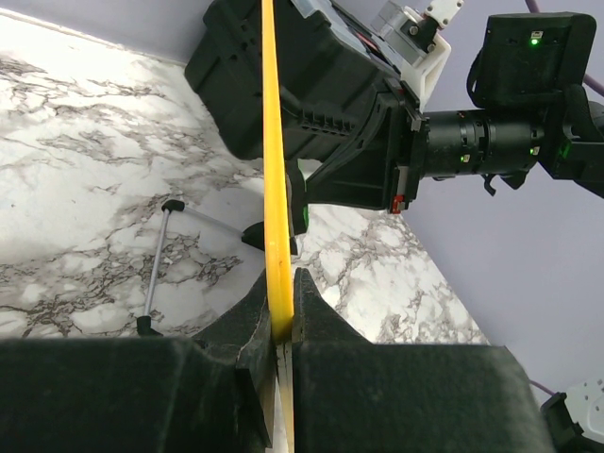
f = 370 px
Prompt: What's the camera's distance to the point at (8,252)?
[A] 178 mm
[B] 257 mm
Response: B

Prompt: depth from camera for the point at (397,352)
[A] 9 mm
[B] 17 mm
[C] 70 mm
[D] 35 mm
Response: D

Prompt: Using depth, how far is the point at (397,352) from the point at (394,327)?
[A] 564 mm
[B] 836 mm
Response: A

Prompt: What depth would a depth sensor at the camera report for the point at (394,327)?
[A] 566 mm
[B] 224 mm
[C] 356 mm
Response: A

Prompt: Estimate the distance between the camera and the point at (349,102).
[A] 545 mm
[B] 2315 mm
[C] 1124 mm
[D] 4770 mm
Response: A

